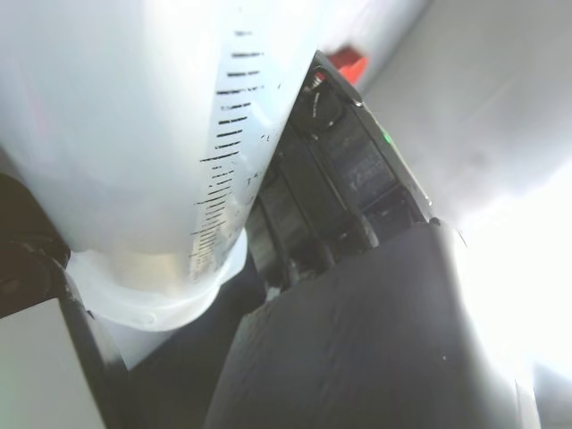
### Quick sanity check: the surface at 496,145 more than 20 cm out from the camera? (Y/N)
Y

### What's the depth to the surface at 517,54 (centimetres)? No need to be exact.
around 32 cm

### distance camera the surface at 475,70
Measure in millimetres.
around 336 mm

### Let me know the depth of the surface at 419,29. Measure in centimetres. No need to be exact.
around 33 cm

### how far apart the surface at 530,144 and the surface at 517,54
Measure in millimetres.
around 106 mm

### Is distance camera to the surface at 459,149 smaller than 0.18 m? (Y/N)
N

